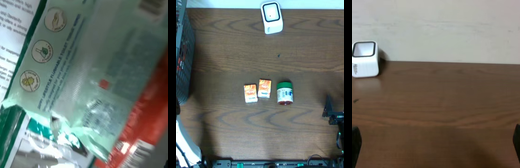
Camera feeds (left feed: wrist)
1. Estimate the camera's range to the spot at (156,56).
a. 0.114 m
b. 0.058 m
a.
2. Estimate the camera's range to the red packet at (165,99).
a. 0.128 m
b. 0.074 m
a.
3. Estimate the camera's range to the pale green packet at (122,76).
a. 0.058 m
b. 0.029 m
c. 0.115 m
c.
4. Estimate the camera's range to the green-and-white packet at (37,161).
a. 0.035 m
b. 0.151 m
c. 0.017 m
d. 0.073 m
b.
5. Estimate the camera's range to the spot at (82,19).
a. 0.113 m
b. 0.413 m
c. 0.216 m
a.
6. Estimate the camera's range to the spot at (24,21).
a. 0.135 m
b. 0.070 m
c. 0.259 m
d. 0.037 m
a.
